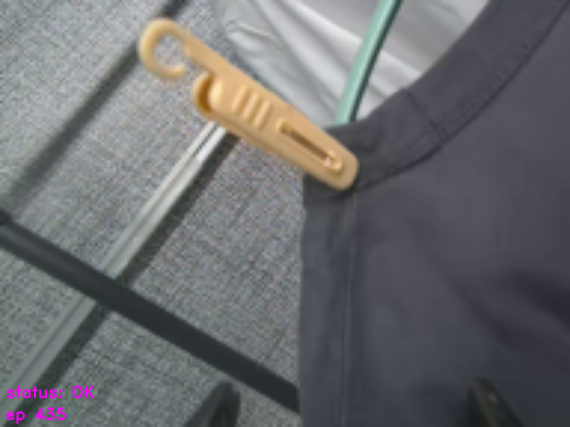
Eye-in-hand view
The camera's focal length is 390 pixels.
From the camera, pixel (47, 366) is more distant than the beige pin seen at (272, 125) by 20.2 in.
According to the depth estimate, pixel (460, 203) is 4.1 in from the camera.
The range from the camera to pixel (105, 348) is 25.1 in.
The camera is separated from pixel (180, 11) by 24.0 in.
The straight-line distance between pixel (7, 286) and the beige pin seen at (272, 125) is 24.3 in.
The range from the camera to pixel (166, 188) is 24.5 in.
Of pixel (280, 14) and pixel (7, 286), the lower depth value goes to pixel (280, 14).
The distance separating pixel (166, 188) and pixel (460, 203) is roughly 22.3 in.
